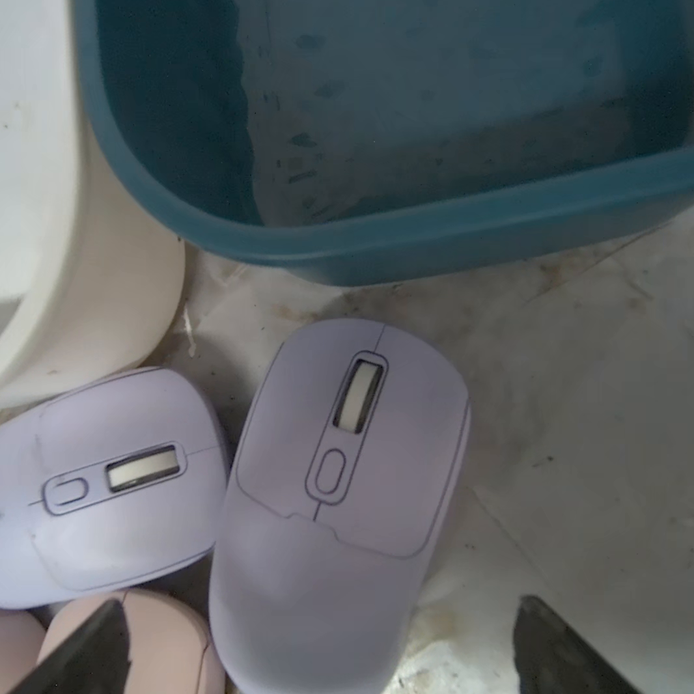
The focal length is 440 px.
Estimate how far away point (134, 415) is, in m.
0.129
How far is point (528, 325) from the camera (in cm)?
12.9
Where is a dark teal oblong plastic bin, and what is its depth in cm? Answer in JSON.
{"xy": [348, 133], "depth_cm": 14.1}
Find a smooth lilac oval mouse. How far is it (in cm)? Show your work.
Location: (348, 461)
Opposite edges: (227, 488), (431, 554)
Size in the image = √((431 − 227)² + (554 − 488)²) = 214 px
Real size ≈ 5.1 cm
Distance from the camera = focal length × real size ÷ size in the image = 440 × 5.1 ÷ 214 = 10.5 cm
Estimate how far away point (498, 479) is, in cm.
12.8
